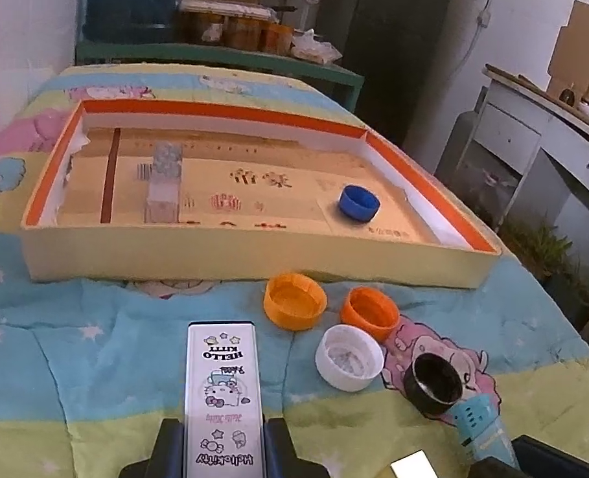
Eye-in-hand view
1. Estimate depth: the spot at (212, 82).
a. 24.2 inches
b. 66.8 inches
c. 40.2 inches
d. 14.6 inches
a
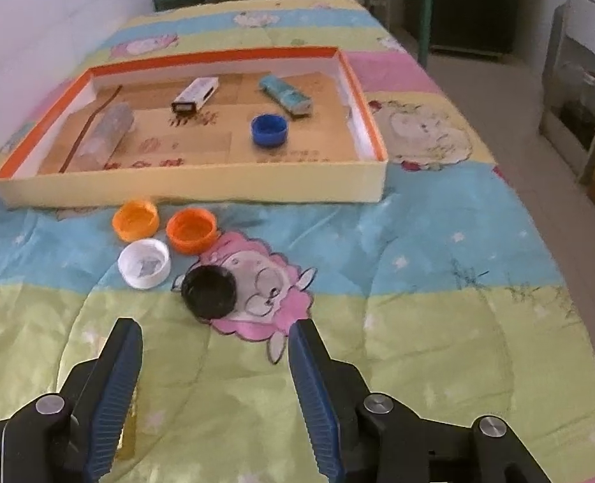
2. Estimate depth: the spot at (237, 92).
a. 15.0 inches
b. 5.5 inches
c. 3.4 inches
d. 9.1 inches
a
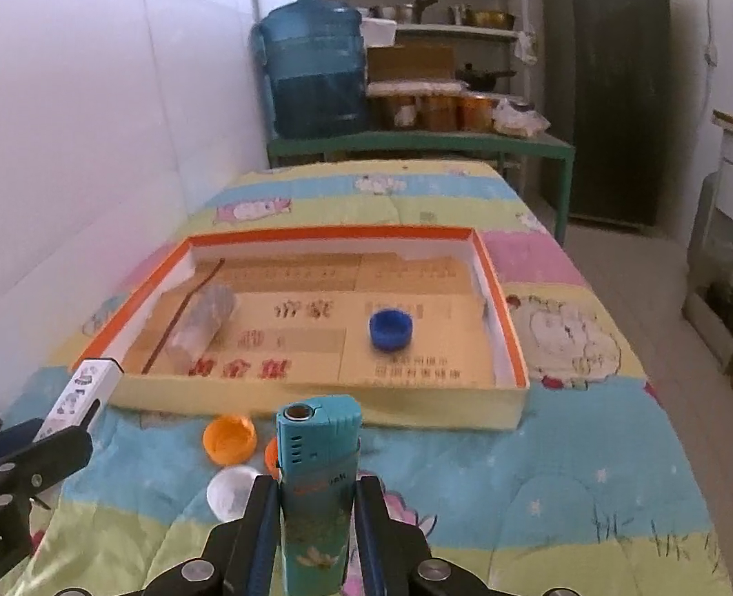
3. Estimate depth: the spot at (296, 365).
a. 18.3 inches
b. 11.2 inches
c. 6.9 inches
b
